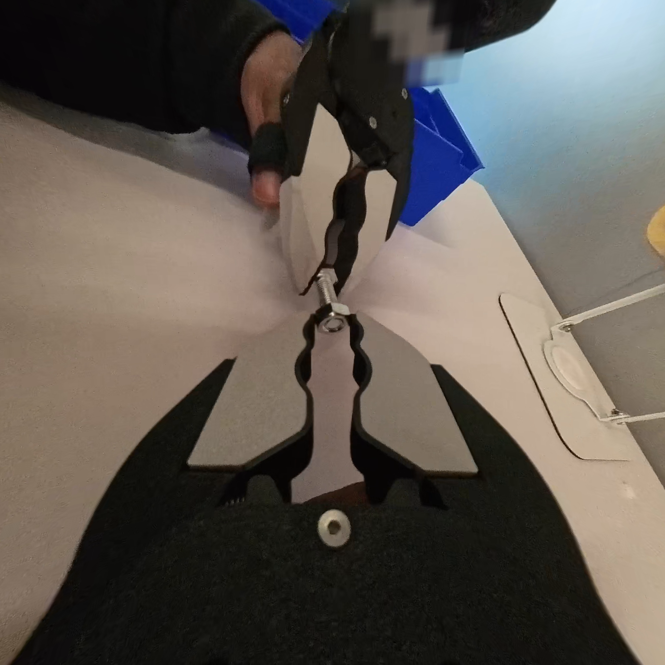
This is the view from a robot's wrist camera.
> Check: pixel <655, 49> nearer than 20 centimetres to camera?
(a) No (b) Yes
(a)
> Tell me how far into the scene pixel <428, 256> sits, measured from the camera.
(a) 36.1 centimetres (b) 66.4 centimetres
(a)
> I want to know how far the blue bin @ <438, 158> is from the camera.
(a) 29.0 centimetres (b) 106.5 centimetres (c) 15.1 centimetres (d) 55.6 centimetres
(a)
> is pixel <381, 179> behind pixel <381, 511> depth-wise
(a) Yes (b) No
(a)
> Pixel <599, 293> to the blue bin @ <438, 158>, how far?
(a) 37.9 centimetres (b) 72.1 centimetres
(a)
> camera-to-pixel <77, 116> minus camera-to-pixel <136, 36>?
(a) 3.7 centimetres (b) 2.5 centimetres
(a)
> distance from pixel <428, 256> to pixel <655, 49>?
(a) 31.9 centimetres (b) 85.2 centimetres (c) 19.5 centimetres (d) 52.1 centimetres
(d)
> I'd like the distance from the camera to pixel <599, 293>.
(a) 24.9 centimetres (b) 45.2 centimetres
(b)
